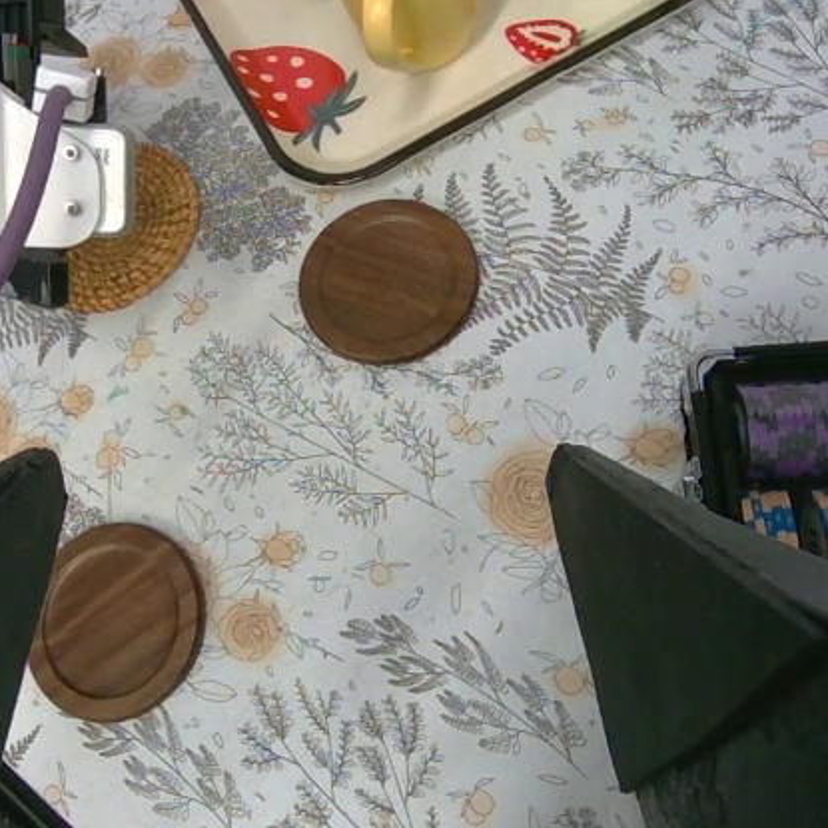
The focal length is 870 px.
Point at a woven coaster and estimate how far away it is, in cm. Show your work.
Position in the image: (122, 264)
Endpoints: (87, 311), (186, 166)
Size in pixels = √((186 − 87)² + (311 − 166)²) = 176 px
Real size ≈ 9.9 cm
Depth = focal length × real size ÷ size in pixels = 870 × 9.9 ÷ 176 = 48.9 cm
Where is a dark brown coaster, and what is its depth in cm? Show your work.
Position in the image: (392, 258)
Endpoints: (300, 281), (477, 281)
Size in pixels = 477 − 300 = 177 px
Real size ≈ 8.9 cm
Depth = focal length × real size ÷ size in pixels = 870 × 8.9 ÷ 177 = 43.7 cm
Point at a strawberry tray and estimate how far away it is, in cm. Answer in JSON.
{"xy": [346, 114], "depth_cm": 47.5}
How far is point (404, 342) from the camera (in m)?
0.42
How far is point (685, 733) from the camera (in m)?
0.10
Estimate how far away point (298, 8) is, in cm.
51.1
